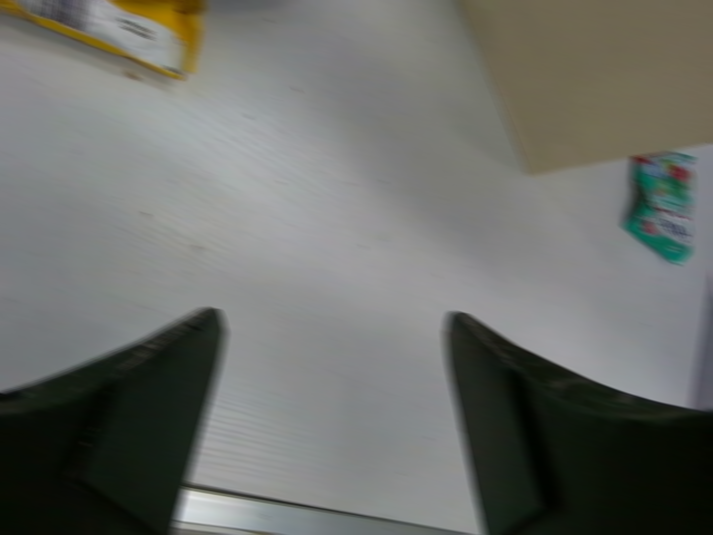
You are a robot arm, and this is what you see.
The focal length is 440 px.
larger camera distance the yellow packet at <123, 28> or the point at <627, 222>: The point at <627, 222>.
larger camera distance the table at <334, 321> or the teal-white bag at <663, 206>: The teal-white bag.
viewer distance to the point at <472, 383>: 4.6 inches.
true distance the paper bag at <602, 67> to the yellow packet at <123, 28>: 13.4 inches.
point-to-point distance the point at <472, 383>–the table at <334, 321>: 8.3 inches.
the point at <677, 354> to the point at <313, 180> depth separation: 13.3 inches.
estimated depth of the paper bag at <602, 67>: 13.5 inches.
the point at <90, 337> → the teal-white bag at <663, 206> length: 25.8 inches.
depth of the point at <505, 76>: 15.8 inches.
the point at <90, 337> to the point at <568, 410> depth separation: 6.7 inches.
